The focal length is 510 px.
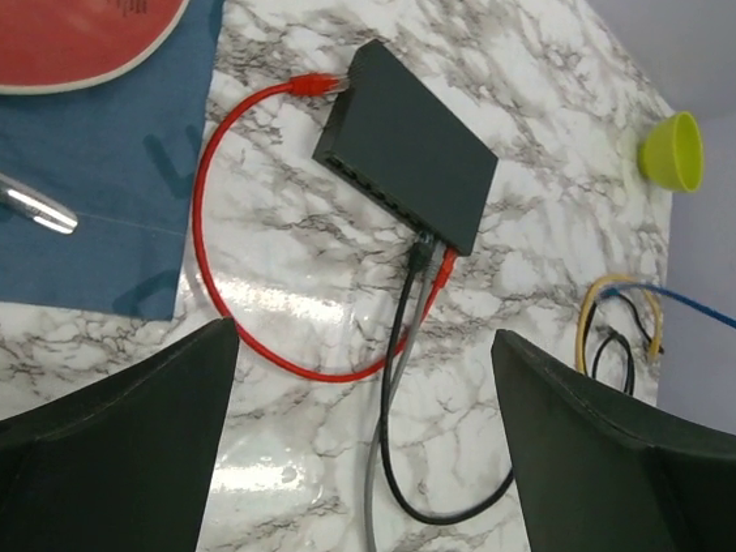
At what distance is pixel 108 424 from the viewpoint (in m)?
0.083

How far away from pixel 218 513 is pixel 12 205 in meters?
0.206

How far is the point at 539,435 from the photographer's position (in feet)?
0.341

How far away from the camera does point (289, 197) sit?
35.0cm

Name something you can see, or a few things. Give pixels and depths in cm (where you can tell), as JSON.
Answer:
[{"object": "plate", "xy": [68, 28], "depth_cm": 25.1}, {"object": "blue cloth", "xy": [81, 210], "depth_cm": 26.4}, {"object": "grey cable", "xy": [369, 510]}, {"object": "spoon", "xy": [21, 201], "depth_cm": 24.7}, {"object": "marble bench", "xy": [536, 39], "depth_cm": 55.3}, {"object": "red cable", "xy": [204, 249]}]

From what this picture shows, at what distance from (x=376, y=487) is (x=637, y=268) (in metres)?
0.516

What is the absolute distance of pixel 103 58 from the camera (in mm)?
254

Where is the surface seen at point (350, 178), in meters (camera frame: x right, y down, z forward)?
(-0.013, -0.071, 0.373)

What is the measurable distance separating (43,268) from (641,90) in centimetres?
78.1

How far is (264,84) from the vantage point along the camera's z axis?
0.340m

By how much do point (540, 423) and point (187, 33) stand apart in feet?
0.954

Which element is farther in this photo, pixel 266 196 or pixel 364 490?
pixel 364 490

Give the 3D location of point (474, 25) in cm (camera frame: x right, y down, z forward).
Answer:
(10.2, -23.9, 48.4)

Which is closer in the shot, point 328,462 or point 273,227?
point 273,227

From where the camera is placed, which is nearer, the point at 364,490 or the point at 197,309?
the point at 197,309

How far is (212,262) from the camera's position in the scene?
315mm

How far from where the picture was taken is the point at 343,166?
35.8cm

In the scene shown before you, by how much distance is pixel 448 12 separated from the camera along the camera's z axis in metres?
0.461
